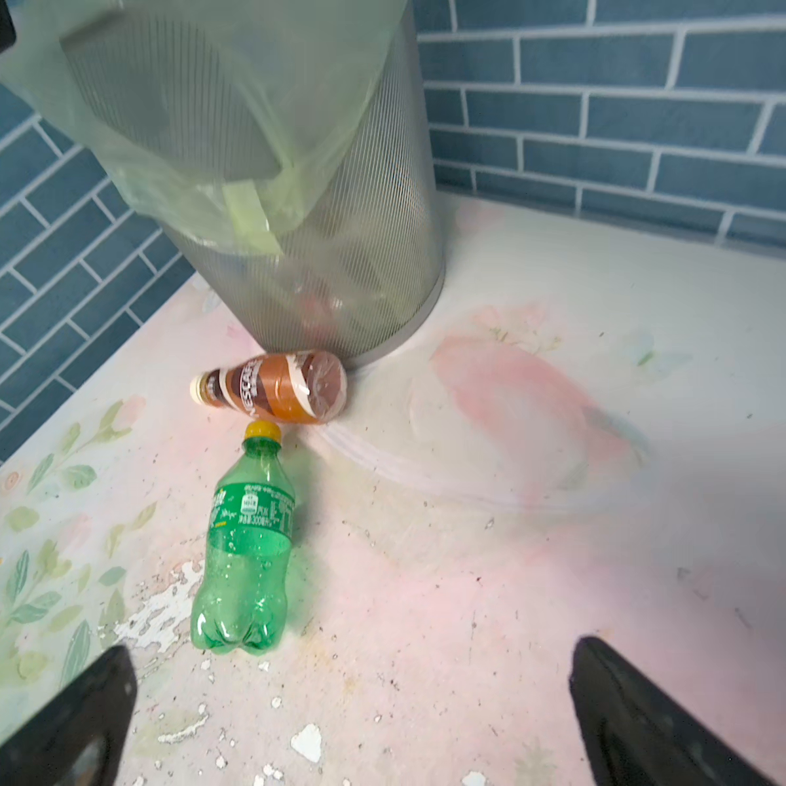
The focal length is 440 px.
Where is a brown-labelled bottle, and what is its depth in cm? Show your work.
Location: (279, 388)
Edge pixels: (267, 354), (270, 419)
Size in pixels = sqrt((270 - 267)^2 + (419 - 354)^2) = 65 px
Actual size ≈ 5.2 cm
Depth = focal length * actual size / size in pixels = 440 * 5.2 / 65 = 35.2 cm
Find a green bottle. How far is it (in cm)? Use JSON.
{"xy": [248, 543], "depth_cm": 30.3}
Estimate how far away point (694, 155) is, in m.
0.356
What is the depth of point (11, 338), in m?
0.545
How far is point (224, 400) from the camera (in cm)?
41.8
